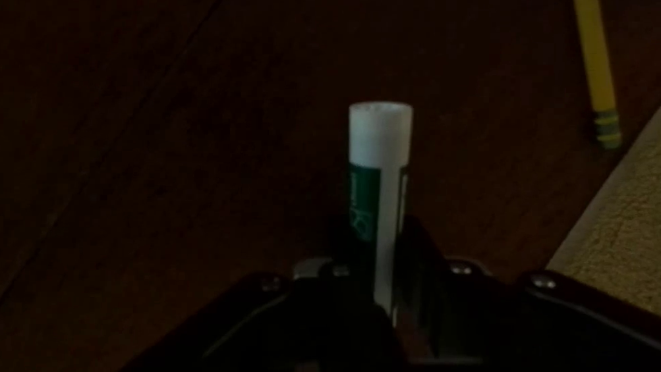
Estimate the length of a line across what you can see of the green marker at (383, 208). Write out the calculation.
Physical span: about 1.6 cm
Endpoints: (349, 208), (404, 208)
Apparent span = 404 - 349 = 55 px
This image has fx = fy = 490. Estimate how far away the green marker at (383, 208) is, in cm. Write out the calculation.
Depth = focal length * physical span / apparent span = 490 * 1.6 / 55 = 14.3 cm
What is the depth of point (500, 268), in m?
0.19
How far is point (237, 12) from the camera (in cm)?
15.2
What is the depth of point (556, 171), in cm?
18.5
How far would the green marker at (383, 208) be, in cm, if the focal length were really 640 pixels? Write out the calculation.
Depth = focal length * physical span / apparent span = 640 * 1.6 / 55 = 18.6 cm
